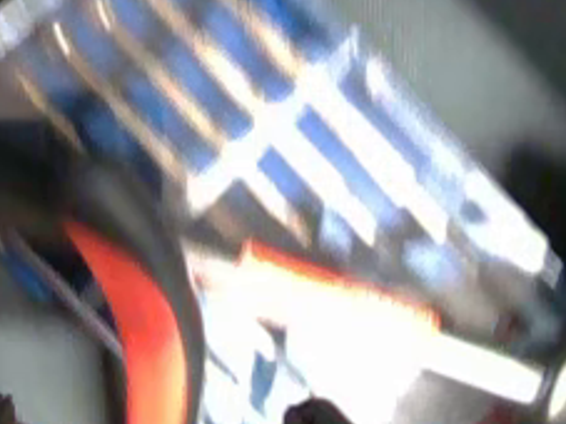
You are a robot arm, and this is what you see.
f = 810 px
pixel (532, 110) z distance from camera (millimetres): 175
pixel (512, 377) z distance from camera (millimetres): 146
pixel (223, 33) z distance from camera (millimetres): 150
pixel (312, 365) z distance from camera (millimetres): 159
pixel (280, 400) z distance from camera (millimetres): 158
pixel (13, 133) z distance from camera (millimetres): 141
